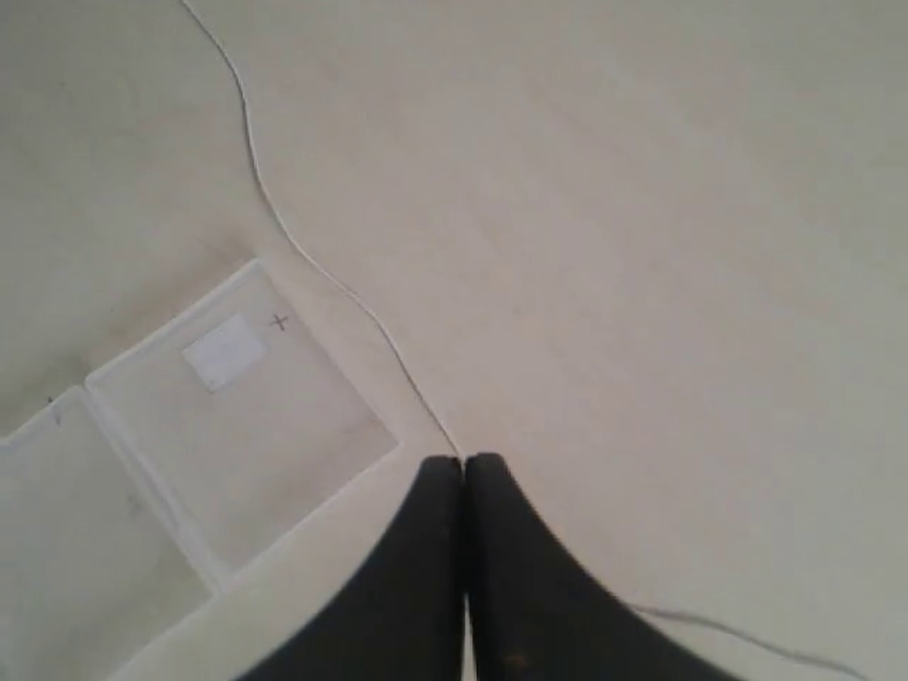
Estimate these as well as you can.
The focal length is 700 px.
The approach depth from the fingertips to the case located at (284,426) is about 17.9 centimetres.
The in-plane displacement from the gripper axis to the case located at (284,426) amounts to 7.5 centimetres left and 8.5 centimetres down.
